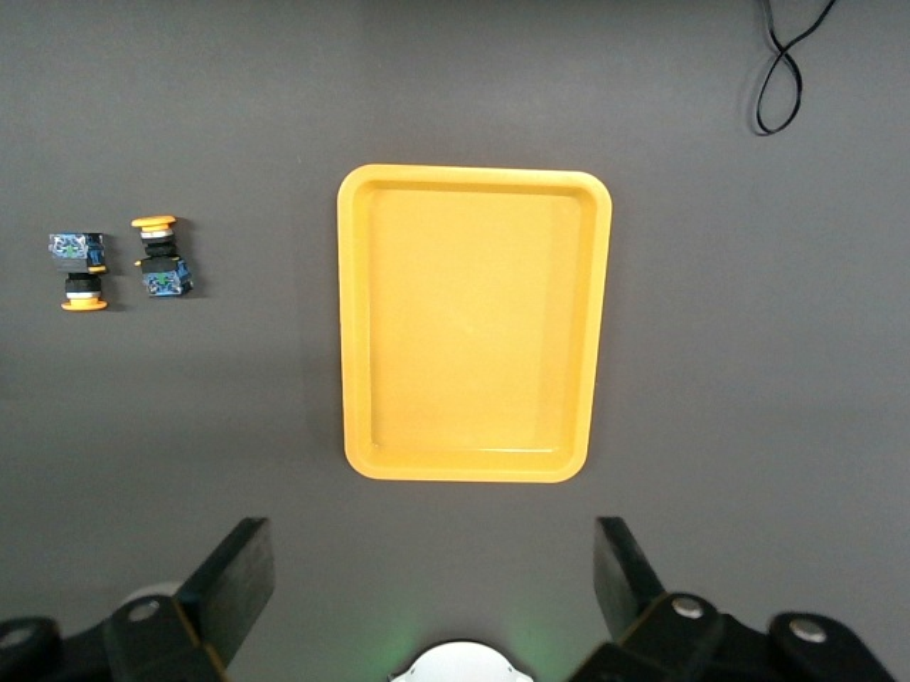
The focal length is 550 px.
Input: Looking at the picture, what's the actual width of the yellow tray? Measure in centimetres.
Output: It measures about 26.3 cm.
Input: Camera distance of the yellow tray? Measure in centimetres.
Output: It's about 57.4 cm away.
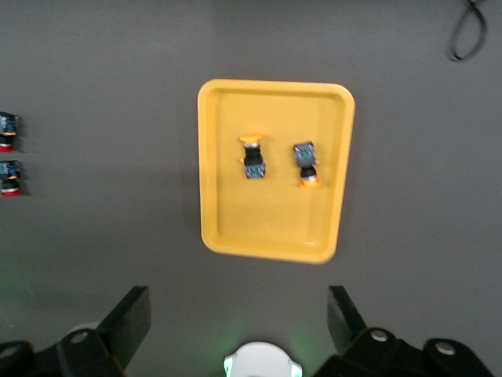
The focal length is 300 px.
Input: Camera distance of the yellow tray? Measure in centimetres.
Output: It's about 61.1 cm away.
